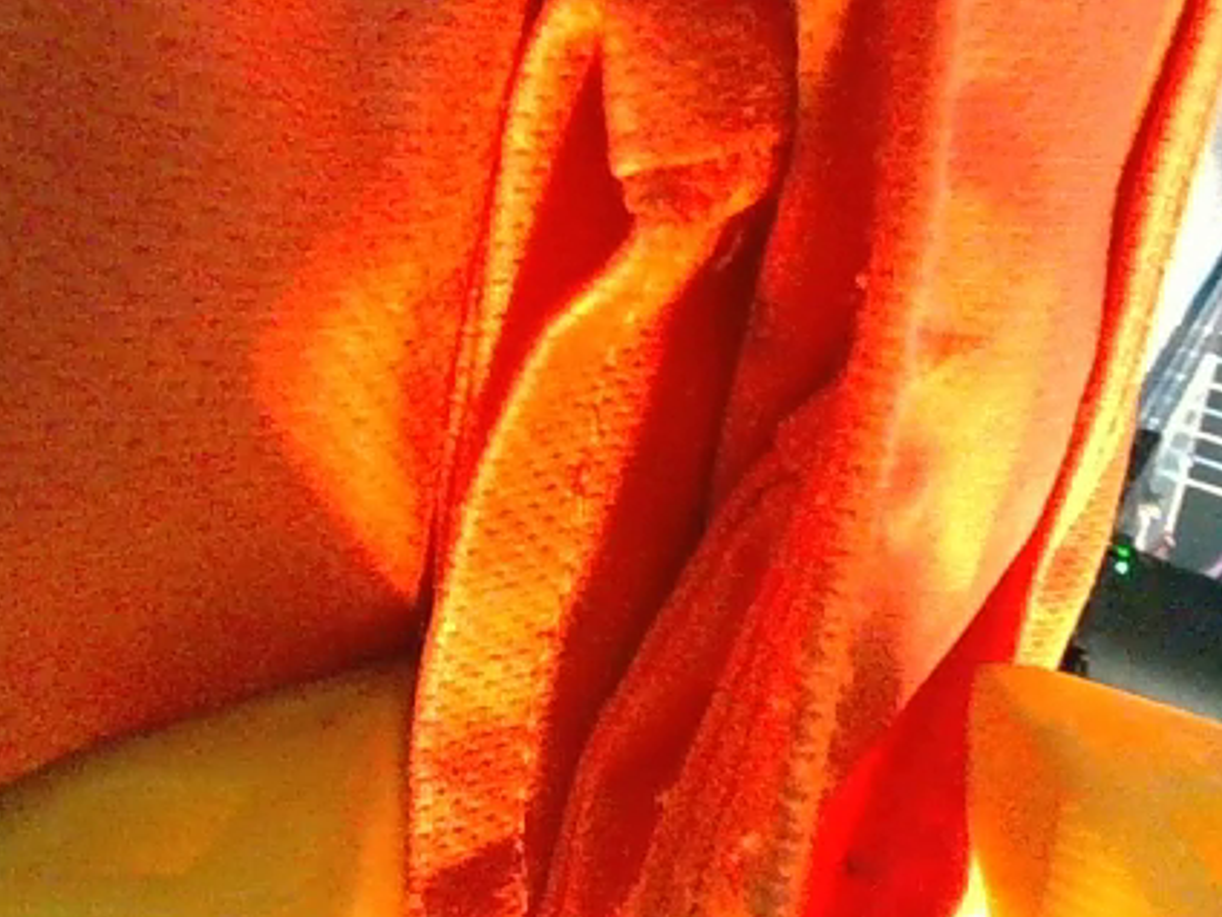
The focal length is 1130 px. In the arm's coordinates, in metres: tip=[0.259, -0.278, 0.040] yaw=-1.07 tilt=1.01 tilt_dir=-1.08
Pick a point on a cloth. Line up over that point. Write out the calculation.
Cloth: pixel (523, 185)
Spot straight below the gripper: (701, 725)
Offset right in the image ≈ -0.004 m
Offset up in the image ≈ 0.047 m
Image right, in the arm's axes = (cos(yaw), sin(yaw)) = (cos(-1.07), sin(-1.07)) = (0.480, -0.877)
Image up, in the arm's axes = (-sin(yaw), cos(yaw)) = (0.877, 0.480)
Move = offset right × image right + offset up × image up = -0.004 × (0.480, -0.877) + 0.047 × (0.877, 0.480) = (0.039, 0.026) m
Target = tip + move = (0.259, -0.278) + (0.039, 0.026) = (0.298, -0.252) m
Distance to move = √(0.039² + 0.026²) = 0.047 m
Lined up before moving (within 0.02 m)? 0.047 ≥ 0.02, so no
